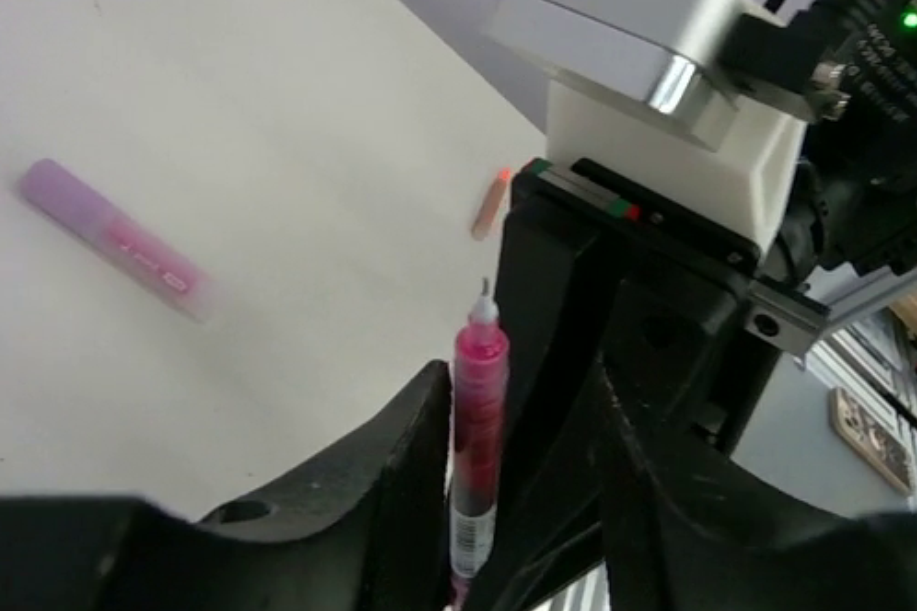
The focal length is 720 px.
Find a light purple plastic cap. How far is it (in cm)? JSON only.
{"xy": [76, 205], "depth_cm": 37.8}
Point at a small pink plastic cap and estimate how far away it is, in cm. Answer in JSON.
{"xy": [488, 207], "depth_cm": 62.7}
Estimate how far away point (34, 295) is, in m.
0.355
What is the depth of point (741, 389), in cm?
18.6
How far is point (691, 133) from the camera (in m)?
0.124
